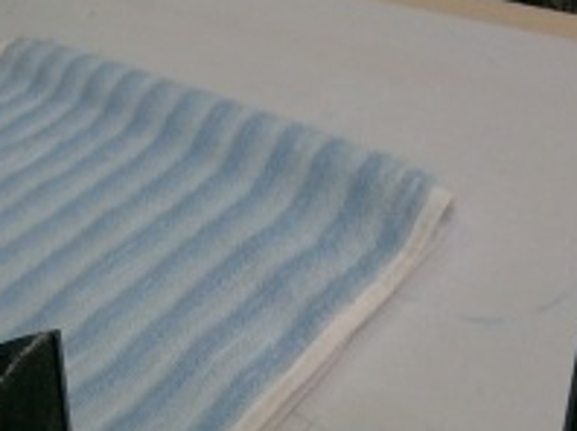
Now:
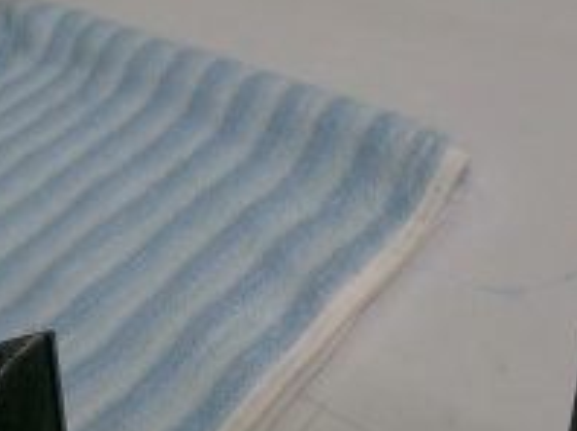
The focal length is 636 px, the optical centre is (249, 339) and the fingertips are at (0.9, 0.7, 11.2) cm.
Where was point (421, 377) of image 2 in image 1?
[405, 398]
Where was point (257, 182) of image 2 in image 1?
[258, 215]
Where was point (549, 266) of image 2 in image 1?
[525, 299]
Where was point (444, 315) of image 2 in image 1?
[428, 342]
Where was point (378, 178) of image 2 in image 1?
[370, 214]
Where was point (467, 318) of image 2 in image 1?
[449, 345]
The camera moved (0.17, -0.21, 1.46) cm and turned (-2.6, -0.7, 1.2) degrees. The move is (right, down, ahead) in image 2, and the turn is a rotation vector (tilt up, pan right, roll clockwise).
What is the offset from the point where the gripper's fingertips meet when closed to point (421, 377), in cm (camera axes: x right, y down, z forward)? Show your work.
Match in image 1: (405, 398)
Lens distortion: small, but there's too little parallax to triangulate reliably
Estimated depth ≈ 17.3 cm
Right of the camera = (x − centre x) × depth ÷ focal length = (421 − 249) × 17.3 ÷ 636 = 4.7 cm
Down from the camera = (y − centre y) × depth ÷ focal length = (377 − 339) × 17.3 ÷ 636 = 1.0 cm
From the fingertips = (right, down, depth) − fingertips = (4.7, 1.0, 17.3) − (0.9, 0.7, 11.2) = (3.8, 0.3, 6.1) cm
If I closed now, would that point be between the fingertips? no
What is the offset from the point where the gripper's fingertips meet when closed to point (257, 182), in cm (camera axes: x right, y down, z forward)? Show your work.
Match in image 1: (258, 215)
Lens distortion: small
Corrected for the turn = (258, 215) rotated by (2.6, 0.7, -1.2) degrees = (263, 184)
Shift in x = 263 − 257 = 6 px, too small to triangulate
Estimated depth ≈ 23.2 cm
Right of the camera = (x − centre x) × depth ÷ focal length = (257 − 249) × 23.2 ÷ 636 = 0.3 cm
Down from the camera = (y − centre y) × depth ÷ focal length = (182 − 339) × 23.2 ÷ 636 = -5.7 cm
From the fingertips = (right, down, depth) − fingertips = (0.3, -5.7, 23.2) − (0.9, 0.7, 11.2) = (-0.6, -6.4, 12.0) cm
If I closed now, would that point be between the fingertips? no
